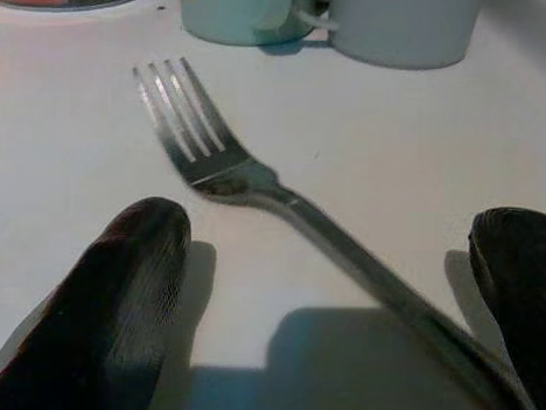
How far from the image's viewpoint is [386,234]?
0.135 m

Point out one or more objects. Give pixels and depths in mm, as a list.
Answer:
- fork (270, 194): 146 mm

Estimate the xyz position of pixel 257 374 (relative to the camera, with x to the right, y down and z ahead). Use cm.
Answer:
(-0.3, 3.6, 10.1)

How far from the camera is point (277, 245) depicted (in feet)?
0.430

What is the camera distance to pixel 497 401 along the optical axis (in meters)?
0.094

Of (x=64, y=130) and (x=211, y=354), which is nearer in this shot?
(x=211, y=354)

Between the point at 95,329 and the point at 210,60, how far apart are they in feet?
0.658

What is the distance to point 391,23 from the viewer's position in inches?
8.96

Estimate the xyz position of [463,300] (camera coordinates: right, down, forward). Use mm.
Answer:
(47, 24, 116)

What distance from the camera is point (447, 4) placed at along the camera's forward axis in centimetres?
22.0

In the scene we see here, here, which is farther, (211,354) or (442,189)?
(442,189)

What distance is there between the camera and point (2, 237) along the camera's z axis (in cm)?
13.2

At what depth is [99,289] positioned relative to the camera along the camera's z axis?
0.069m

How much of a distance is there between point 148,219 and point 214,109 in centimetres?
11.1

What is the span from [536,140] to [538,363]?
131 millimetres

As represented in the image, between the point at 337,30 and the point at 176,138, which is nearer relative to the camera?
the point at 176,138

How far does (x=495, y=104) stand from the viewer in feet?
0.675
